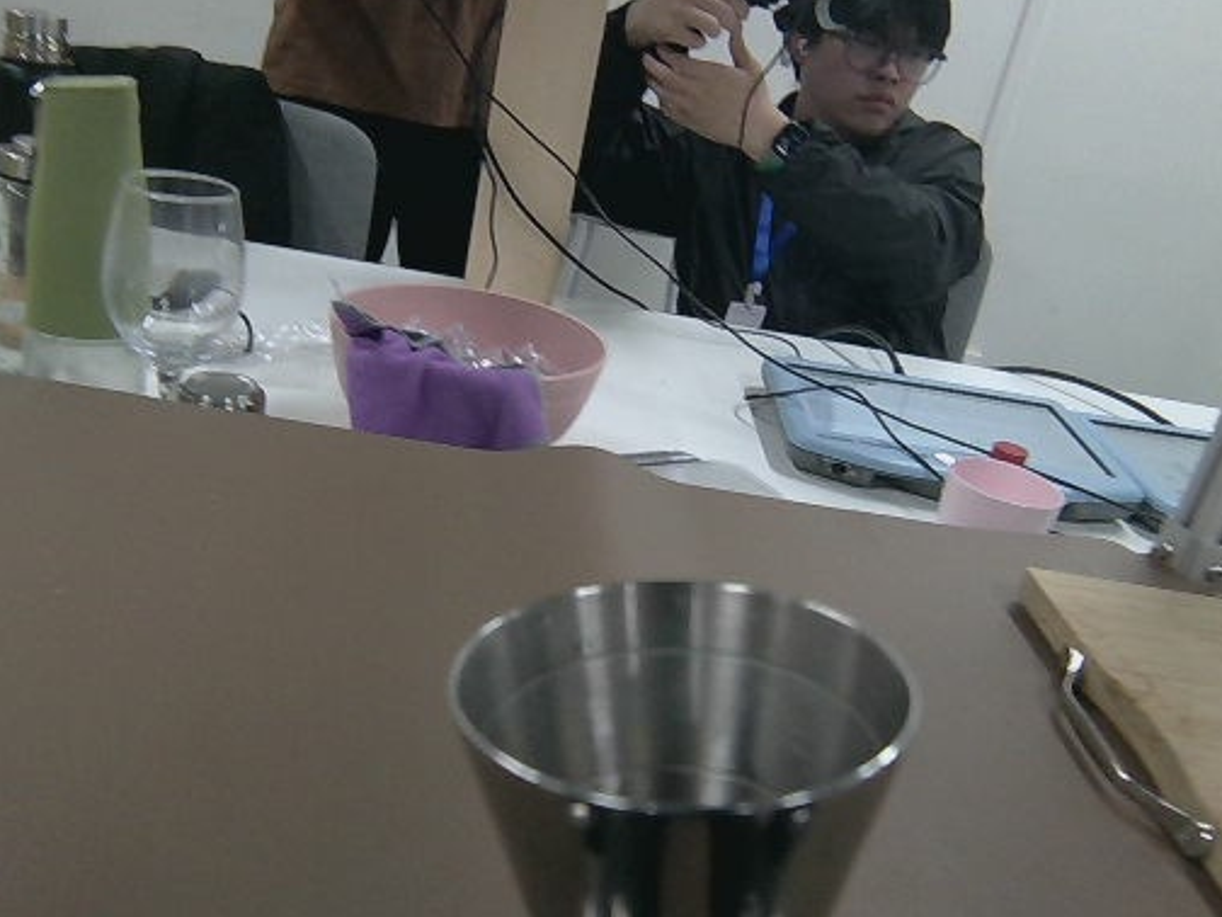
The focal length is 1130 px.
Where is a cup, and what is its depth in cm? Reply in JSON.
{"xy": [684, 745], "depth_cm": 13.4}
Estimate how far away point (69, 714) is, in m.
0.35
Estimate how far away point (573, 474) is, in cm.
57.0
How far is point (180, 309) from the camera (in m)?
0.61
